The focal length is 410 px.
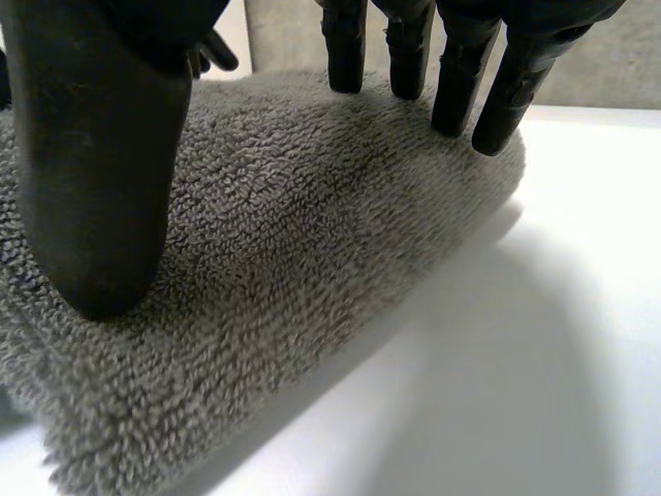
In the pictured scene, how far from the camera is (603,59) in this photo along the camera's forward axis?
528 mm

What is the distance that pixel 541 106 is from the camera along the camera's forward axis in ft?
1.902

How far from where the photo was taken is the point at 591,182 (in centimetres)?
27.8

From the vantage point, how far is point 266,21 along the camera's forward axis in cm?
83.2

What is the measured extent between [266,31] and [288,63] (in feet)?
0.270

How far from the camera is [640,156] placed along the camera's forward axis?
0.328m

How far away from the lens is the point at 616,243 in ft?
0.664

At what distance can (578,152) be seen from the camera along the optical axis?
0.346 m

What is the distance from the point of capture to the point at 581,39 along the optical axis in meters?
0.533

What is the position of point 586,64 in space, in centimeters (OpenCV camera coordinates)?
(34.8, -24.2, 54.1)

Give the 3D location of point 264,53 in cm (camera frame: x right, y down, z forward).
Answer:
(-13.3, -40.9, 86.6)

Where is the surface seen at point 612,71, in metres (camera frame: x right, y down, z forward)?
(0.374, -0.226, 0.527)

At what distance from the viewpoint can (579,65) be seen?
54.5 cm
